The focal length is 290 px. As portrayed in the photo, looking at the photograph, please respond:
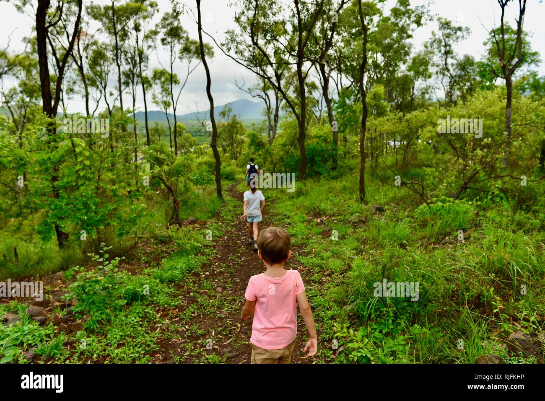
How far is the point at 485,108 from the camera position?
36.2 ft

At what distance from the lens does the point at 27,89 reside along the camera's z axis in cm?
2561

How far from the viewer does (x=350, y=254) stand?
266 inches

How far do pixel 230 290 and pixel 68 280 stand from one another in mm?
3626

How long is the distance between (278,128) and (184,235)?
1801 centimetres

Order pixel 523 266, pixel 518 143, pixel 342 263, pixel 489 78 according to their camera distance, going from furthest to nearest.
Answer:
pixel 489 78 > pixel 518 143 > pixel 342 263 > pixel 523 266

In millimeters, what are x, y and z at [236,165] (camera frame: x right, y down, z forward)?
(-4869, -4726, 39844)

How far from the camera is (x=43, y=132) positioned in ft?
21.7

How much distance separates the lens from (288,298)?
2637 millimetres

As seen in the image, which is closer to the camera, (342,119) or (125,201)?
(125,201)

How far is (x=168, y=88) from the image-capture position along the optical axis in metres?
33.9

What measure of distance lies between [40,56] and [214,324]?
29.6ft

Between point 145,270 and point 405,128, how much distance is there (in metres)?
12.9

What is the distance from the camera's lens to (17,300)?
5816 millimetres

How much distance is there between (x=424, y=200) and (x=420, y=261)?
3.89 m

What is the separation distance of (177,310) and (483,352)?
4.71 metres

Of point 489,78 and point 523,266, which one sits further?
point 489,78

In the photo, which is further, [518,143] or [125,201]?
[518,143]

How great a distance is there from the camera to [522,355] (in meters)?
3.36

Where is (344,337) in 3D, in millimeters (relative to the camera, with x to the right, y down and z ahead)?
(1057, 2022, 4312)

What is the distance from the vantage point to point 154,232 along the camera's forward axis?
8242 mm

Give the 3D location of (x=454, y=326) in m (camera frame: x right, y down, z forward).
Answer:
(2.43, 1.68, 3.91)

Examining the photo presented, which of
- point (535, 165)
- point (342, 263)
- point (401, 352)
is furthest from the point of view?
point (535, 165)
